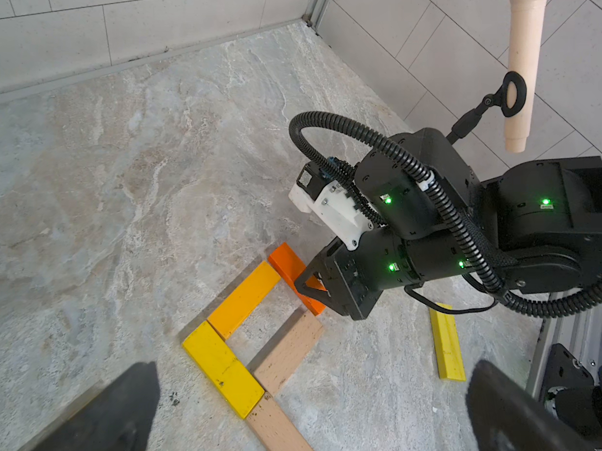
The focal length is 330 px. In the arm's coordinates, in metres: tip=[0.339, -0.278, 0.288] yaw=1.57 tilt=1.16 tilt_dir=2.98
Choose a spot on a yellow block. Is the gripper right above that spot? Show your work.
Yellow block: at (204, 345)
Spot straight below the gripper: (205, 428)
Gap right in the image ~ -0.014 m
Gap up in the image ~ 0.062 m
Image right, in the arm's axes = (cos(yaw), sin(yaw)) = (cos(1.57), sin(1.57)) = (0.001, 1.000)
Image up, in the arm's axes = (-sin(yaw), cos(yaw)) = (-1.000, 0.001)
Move = gap right * image right + gap up * image up = -0.014 * (0.001, 1.000) + 0.062 * (-1.000, 0.001) = (-0.062, -0.014) m
Goal = tip + move = (0.339, -0.278) + (-0.062, -0.014) = (0.277, -0.292) m
Distance to move = sqrt((-0.062)**2 + (-0.014)**2) = 0.064 m
Lined up (within 0.02 m)? 0.064 >= 0.02, so no
